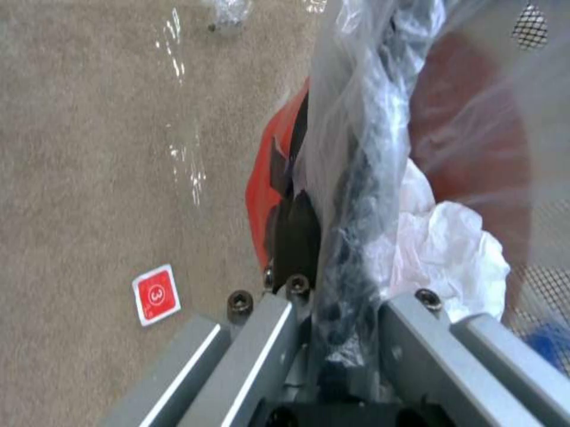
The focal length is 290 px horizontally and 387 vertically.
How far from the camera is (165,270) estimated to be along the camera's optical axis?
391 mm

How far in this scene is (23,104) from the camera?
0.35m

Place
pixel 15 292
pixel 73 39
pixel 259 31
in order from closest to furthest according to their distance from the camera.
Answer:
pixel 15 292 < pixel 73 39 < pixel 259 31

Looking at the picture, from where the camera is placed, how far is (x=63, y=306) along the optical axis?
1.137ft

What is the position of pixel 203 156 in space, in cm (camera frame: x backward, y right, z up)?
(-42.4, -11.8, 6.3)

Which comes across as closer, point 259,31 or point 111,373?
point 111,373

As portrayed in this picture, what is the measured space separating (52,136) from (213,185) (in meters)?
0.20

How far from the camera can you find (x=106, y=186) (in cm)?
37.6

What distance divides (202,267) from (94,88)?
9.03 inches

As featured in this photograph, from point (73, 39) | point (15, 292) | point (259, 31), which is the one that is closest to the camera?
point (15, 292)

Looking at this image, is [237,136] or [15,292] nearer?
[15,292]

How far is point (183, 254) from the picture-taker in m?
0.40

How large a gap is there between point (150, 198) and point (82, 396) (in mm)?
195

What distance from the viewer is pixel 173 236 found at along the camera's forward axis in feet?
1.31

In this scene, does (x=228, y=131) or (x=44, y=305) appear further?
(x=228, y=131)

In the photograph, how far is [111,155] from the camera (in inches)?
15.03

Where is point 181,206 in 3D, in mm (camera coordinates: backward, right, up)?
(-407, -143, 8)

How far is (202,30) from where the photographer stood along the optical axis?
0.44 metres

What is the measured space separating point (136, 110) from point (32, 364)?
10.30 inches

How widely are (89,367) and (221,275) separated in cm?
17.7

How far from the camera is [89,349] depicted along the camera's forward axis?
0.35 metres

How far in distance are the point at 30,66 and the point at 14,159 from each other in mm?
92

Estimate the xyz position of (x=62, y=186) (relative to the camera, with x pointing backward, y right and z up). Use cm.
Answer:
(-35.9, -27.7, 2.6)
